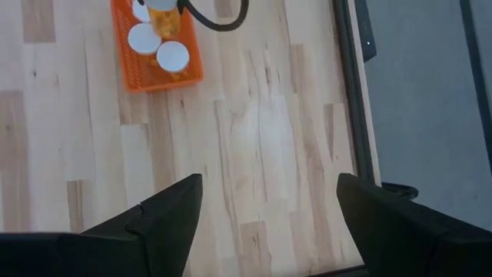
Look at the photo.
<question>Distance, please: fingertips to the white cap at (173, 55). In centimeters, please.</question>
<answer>That's about 30.7cm.</answer>
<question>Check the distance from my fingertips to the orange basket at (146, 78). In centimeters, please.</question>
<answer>About 36.6cm straight-line.</answer>
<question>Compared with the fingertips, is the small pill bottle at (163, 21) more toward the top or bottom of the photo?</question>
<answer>The small pill bottle at (163, 21) is nearer the top of the photo than the fingertips.</answer>
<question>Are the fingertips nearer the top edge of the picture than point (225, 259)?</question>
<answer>Yes.</answer>
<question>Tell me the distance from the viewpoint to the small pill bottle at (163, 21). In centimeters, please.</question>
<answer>Approximately 31.2cm.</answer>
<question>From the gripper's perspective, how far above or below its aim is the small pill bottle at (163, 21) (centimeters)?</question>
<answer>8.5cm up.</answer>
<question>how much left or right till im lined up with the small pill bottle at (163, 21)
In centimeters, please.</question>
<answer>11.5cm to the left, roughly.</answer>
